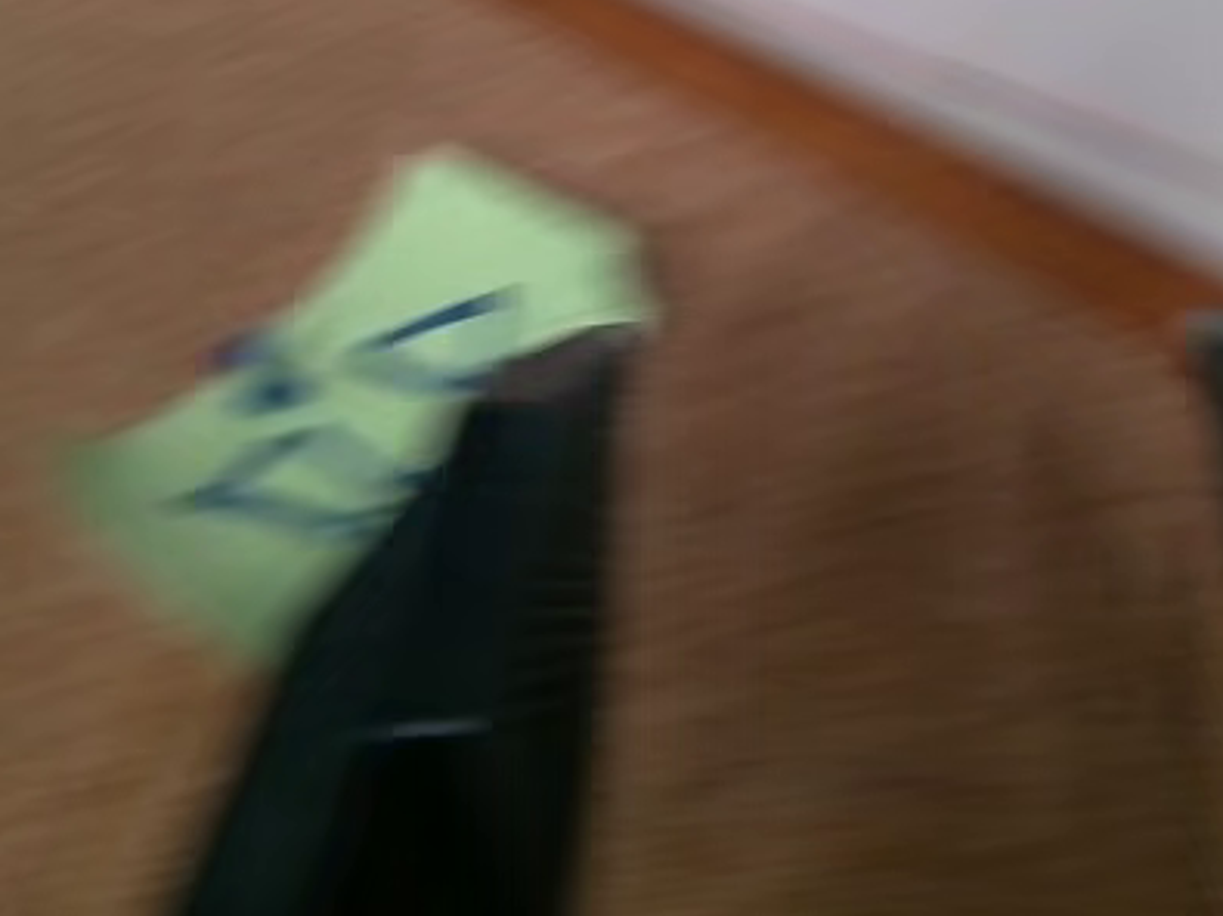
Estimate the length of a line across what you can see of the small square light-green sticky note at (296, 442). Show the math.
Physical size ≈ 8.2 cm
Edge pixels: (142, 584), (562, 199)
Size in pixels = sqrt((562 - 142)^2 + (584 - 199)^2) = 570 px
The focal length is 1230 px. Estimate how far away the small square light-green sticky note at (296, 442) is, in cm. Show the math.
Distance from the camera = focal length * physical size / size in pixels = 1230 * 8.2 / 570 = 17.7 cm
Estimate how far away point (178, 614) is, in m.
0.15
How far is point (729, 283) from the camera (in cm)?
18.5
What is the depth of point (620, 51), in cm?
22.2
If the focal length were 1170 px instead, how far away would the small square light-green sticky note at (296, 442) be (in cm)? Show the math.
Distance from the camera = focal length * physical size / size in pixels = 1170 * 8.2 / 570 = 16.8 cm
